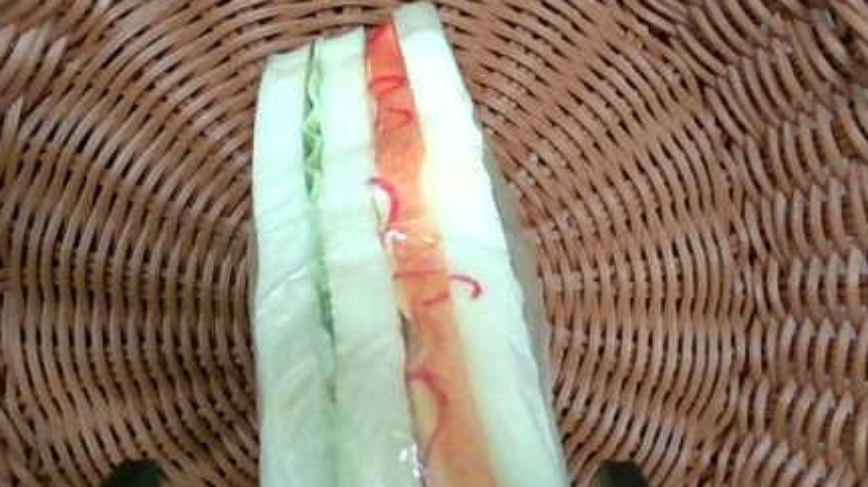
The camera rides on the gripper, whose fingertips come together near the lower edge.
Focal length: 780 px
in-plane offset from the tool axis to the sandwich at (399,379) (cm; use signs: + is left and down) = (-0.5, -3.3)
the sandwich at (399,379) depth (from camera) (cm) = 12.9
